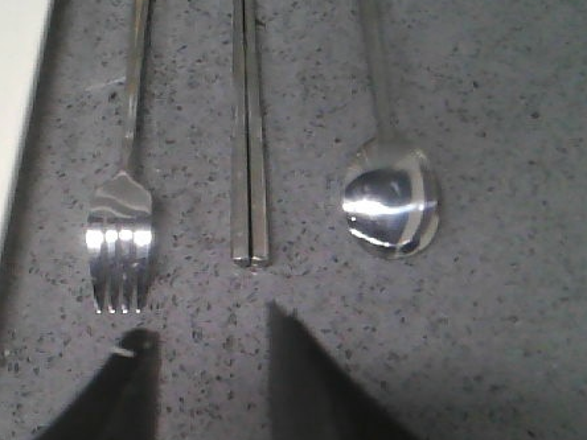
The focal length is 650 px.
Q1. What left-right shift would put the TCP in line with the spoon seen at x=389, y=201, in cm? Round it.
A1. right by 7 cm

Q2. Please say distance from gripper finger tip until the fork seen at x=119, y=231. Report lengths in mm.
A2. approximately 135 mm

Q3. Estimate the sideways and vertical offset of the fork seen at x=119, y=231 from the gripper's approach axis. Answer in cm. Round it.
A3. left by 4 cm / down by 3 cm

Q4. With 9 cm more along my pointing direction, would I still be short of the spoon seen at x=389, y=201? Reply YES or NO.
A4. YES

